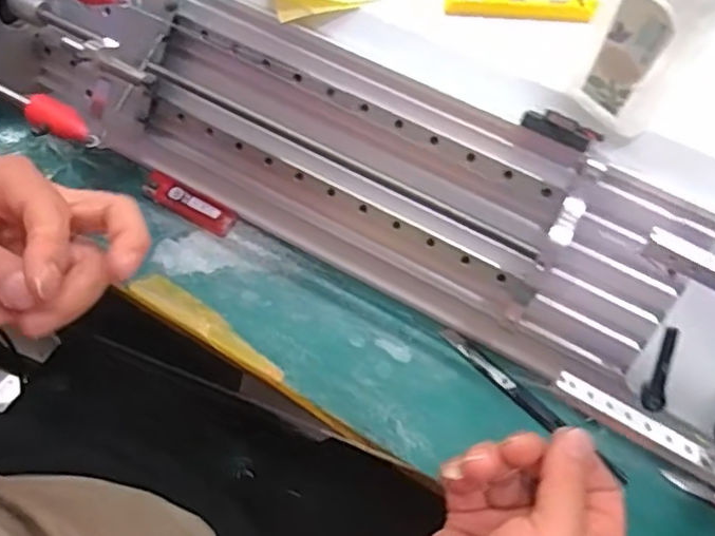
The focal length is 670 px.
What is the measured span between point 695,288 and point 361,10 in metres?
0.269

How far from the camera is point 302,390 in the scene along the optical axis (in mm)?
462

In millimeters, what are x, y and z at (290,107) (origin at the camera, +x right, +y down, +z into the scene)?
(-45, -109, 452)

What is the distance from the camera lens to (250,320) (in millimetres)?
483

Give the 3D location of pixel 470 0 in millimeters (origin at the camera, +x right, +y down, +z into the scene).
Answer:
(73, -173, 439)

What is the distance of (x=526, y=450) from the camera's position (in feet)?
1.093

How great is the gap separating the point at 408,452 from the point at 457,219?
0.513 feet

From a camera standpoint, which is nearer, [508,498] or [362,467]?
[508,498]

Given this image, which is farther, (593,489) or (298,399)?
(298,399)

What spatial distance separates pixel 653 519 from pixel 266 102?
0.367 m

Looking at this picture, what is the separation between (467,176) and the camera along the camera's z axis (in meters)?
0.424

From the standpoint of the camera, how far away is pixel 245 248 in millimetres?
512

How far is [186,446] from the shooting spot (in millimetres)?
600

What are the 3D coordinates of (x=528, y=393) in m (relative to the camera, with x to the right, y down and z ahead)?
(0.116, 0.085, 0.463)

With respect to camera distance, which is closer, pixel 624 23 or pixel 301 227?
pixel 624 23

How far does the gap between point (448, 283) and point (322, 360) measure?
0.335 ft

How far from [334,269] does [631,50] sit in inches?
9.72

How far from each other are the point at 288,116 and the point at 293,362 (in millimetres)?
169

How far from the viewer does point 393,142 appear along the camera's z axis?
434 mm

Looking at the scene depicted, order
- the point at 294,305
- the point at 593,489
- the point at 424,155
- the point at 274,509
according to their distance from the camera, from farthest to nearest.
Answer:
1. the point at 274,509
2. the point at 294,305
3. the point at 424,155
4. the point at 593,489

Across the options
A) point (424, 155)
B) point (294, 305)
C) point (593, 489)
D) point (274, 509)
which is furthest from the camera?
point (274, 509)

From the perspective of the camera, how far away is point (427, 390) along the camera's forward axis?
0.467 m

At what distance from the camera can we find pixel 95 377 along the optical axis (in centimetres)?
60.6
